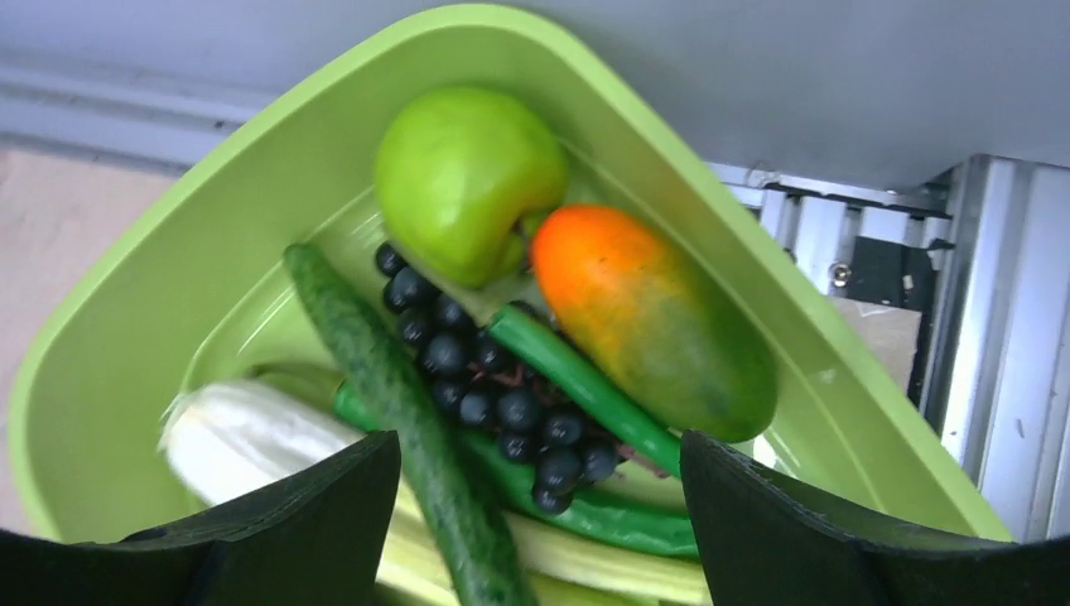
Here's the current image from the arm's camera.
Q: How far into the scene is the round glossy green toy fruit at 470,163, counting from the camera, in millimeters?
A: Somewhere near 203 mm.
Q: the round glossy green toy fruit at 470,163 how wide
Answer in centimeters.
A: Best guess: 6.8 cm.
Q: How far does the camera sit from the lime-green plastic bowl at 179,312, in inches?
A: About 9.5 in.
